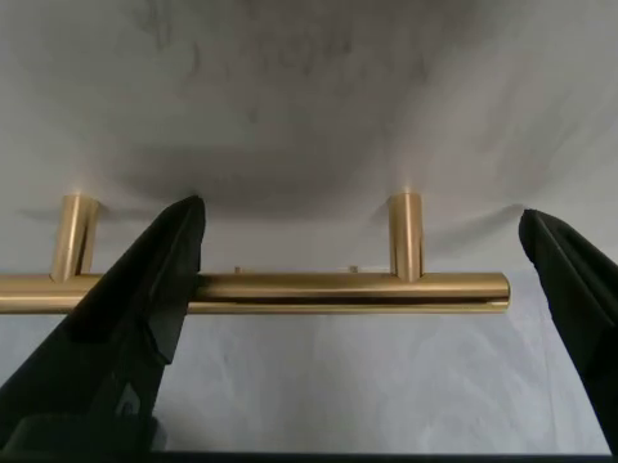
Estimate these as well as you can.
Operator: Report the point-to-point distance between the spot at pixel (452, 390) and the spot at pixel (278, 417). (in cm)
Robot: approx. 19.8 centimeters
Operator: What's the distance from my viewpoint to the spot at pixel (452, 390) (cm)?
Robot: approx. 46.3 centimeters
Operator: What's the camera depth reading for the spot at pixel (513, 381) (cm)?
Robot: approx. 45.9 centimeters
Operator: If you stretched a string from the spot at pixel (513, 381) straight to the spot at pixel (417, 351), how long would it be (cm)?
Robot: approx. 11.1 centimeters
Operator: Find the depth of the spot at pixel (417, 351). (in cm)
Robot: approx. 47.4 centimeters
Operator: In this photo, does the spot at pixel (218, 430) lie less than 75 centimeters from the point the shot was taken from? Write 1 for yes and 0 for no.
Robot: 1
